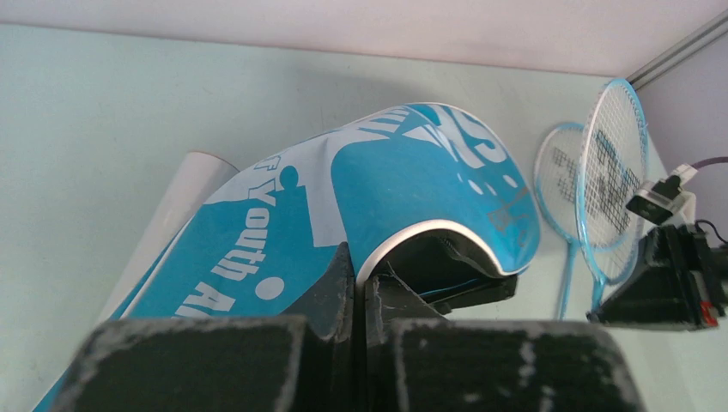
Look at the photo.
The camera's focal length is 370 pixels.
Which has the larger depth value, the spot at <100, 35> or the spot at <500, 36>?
Measured from the camera, the farther of the spot at <100, 35> and the spot at <500, 36> is the spot at <500, 36>.
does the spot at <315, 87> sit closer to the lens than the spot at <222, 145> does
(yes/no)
No.
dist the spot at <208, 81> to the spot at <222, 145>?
In the real scene, the spot at <208, 81> and the spot at <222, 145> are separated by 9.4 centimeters, point to point.
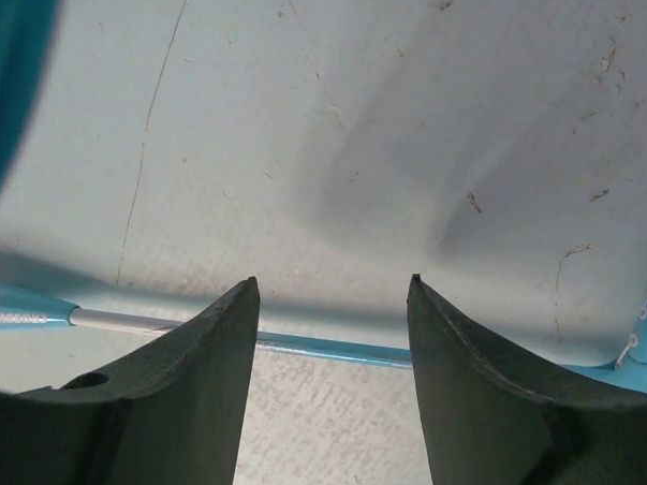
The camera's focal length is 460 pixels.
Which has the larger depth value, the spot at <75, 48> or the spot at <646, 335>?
Measured from the camera, the farther of the spot at <75, 48> and the spot at <646, 335> is the spot at <75, 48>.
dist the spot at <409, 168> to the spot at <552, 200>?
In the real scene, the spot at <409, 168> and the spot at <552, 200> are separated by 4.6 centimeters, point to point.
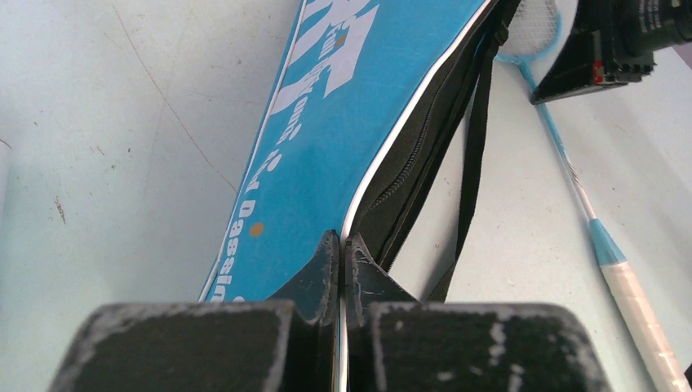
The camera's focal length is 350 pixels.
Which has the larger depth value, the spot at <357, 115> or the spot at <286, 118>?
Measured from the camera, the farther of the spot at <357, 115> and the spot at <286, 118> is the spot at <286, 118>.
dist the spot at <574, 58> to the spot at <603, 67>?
In the real scene, the spot at <574, 58> and the spot at <603, 67> are separated by 4.6 centimeters, point to point.
